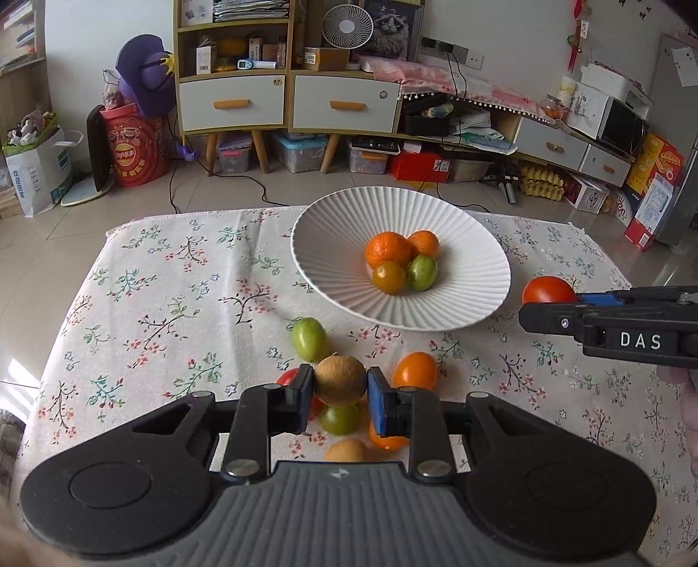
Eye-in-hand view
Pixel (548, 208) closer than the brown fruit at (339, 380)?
nope

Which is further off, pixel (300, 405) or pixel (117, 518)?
pixel (300, 405)

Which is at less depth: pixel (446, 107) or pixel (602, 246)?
pixel (446, 107)

